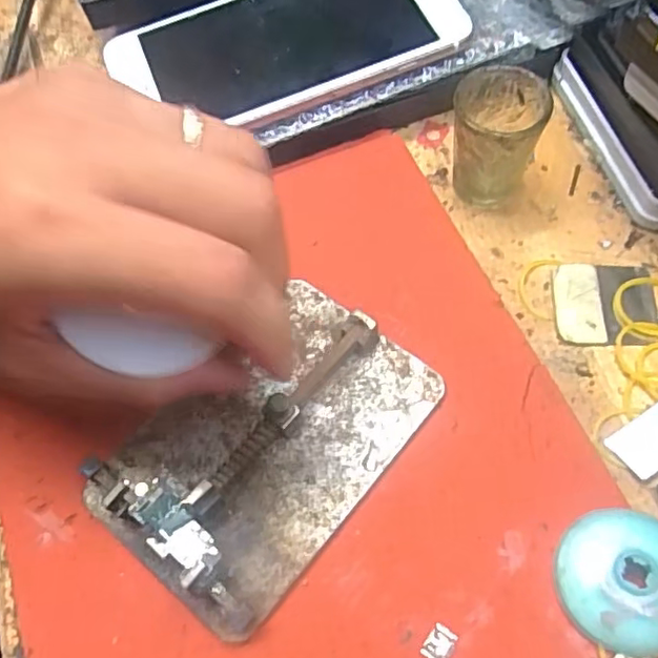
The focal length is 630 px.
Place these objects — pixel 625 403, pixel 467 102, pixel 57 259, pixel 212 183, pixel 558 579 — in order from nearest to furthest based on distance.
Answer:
pixel 57 259 < pixel 212 183 < pixel 558 579 < pixel 625 403 < pixel 467 102

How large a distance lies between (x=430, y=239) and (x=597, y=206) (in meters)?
0.07

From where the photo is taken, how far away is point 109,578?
0.21m

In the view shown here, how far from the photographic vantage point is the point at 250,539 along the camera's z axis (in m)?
0.21

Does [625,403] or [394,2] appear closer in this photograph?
[625,403]

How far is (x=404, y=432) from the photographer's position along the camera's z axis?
0.23 m

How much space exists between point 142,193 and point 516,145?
5.84 inches

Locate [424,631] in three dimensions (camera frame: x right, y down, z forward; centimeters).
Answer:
(3.1, 9.7, 19.9)

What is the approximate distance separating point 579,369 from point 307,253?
0.12m

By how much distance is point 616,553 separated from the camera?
19.4cm

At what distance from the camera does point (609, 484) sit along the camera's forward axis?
21.4cm

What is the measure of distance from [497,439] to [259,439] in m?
0.09

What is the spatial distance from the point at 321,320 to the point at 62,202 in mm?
123

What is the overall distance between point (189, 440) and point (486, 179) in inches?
6.22

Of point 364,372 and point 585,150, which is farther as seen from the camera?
point 585,150

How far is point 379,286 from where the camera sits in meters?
0.26

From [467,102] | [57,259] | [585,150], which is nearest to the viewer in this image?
[57,259]

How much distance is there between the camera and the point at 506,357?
241mm

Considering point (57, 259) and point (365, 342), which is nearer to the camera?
point (57, 259)

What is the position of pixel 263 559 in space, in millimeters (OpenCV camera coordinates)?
(-22, 77, 209)

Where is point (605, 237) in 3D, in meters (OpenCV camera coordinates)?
(0.116, -0.038, 0.265)

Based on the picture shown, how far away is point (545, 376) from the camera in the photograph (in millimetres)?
236

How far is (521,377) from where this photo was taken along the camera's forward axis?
237 mm
